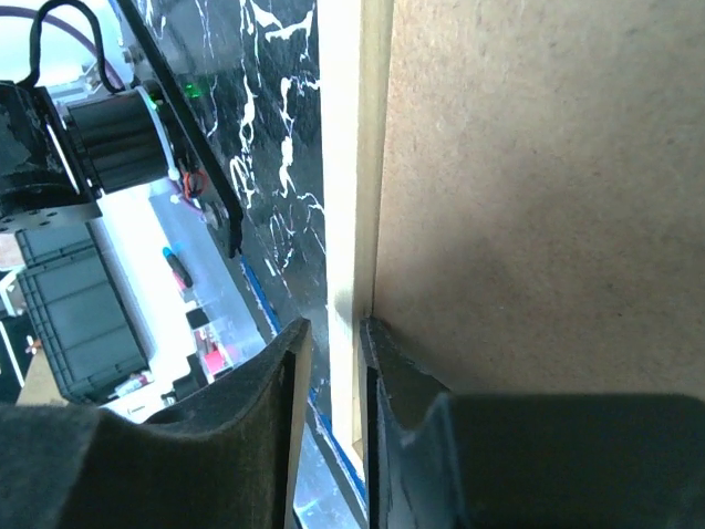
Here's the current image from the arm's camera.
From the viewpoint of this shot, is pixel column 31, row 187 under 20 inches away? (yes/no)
yes

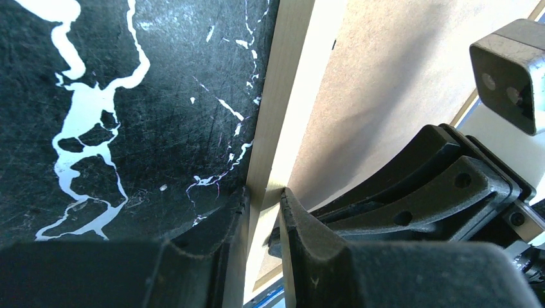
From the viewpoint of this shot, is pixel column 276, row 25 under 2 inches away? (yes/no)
no

